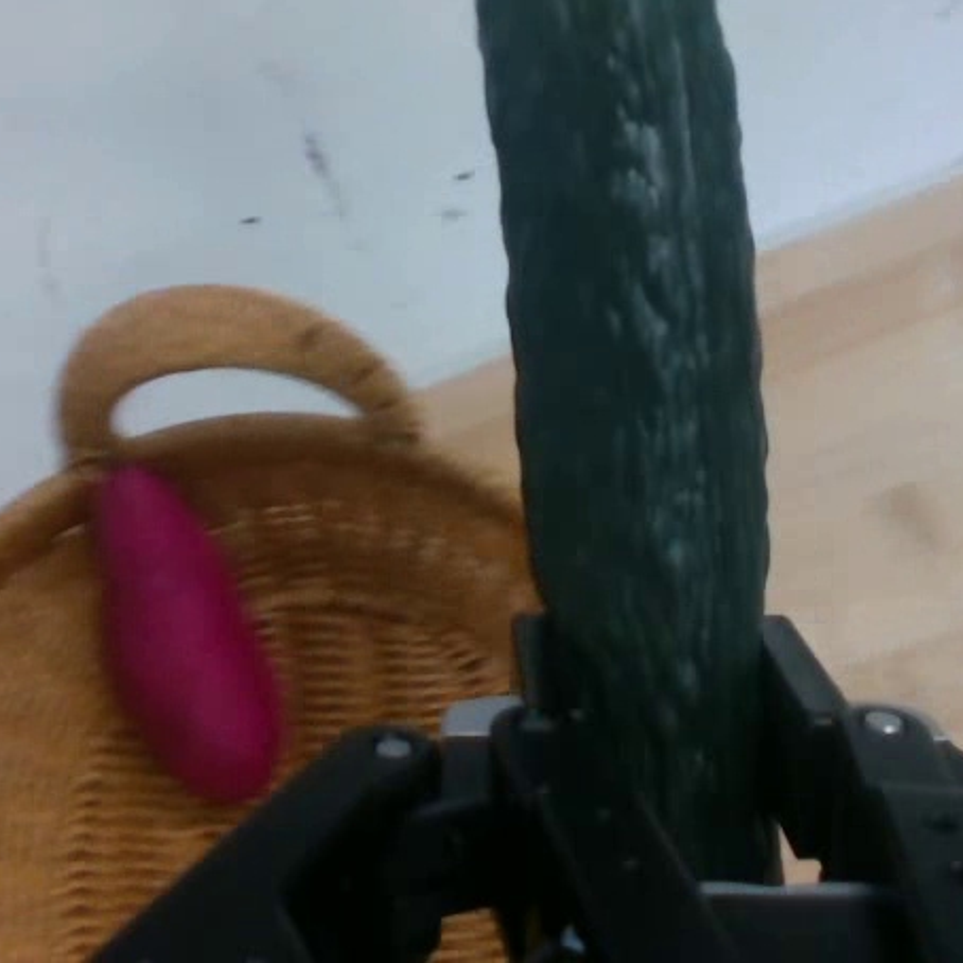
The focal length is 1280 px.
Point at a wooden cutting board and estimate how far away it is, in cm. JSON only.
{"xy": [951, 433], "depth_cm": 41.4}
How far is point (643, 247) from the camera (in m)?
0.146
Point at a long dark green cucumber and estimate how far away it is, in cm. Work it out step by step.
Position in the image: (622, 370)
Opposite edges: (517, 422), (760, 397)
Span in the image = √((760 - 517)² + (422 - 397)²) = 244 px
True span ≈ 3.0 cm
Distance from the camera = focal length · true span / span in the image = 1280 · 3.0 / 244 = 15.7 cm
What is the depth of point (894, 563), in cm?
40.7
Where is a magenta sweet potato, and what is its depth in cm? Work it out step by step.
Position in the image: (181, 633)
Opposite edges: (108, 666), (244, 607)
Span in the image = √((244 - 108)² + (666 - 607)²) = 148 px
True span ≈ 4.1 cm
Distance from the camera = focal length · true span / span in the image = 1280 · 4.1 / 148 = 35.5 cm
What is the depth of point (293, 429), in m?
0.378
